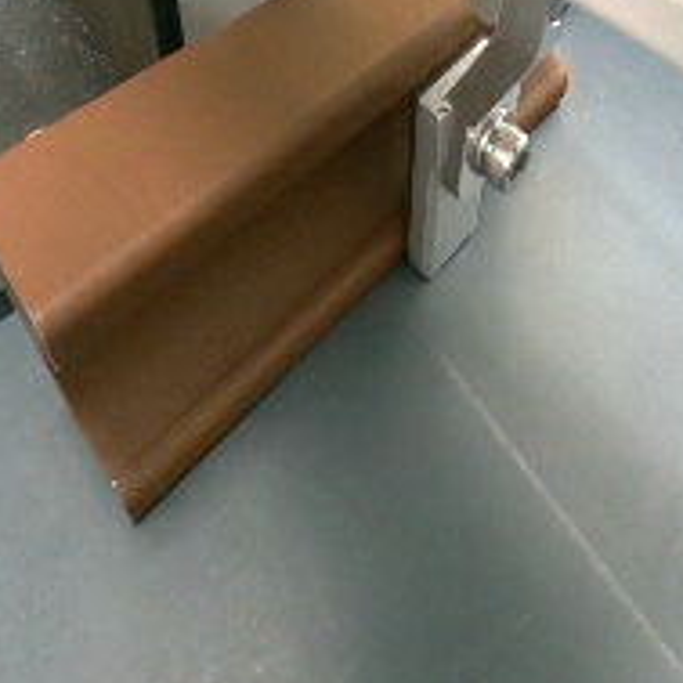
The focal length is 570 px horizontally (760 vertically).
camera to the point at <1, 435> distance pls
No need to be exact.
Looks like 5 inches.
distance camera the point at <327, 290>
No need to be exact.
Estimated at 5 inches.
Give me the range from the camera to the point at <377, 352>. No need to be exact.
Around 5 inches.
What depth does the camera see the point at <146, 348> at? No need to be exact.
I'd estimate 4 inches.
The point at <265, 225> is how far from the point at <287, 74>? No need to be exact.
The distance is about 1 inch.
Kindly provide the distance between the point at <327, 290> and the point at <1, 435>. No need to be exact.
It's about 3 inches.
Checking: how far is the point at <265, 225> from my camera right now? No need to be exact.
4 inches from the camera.
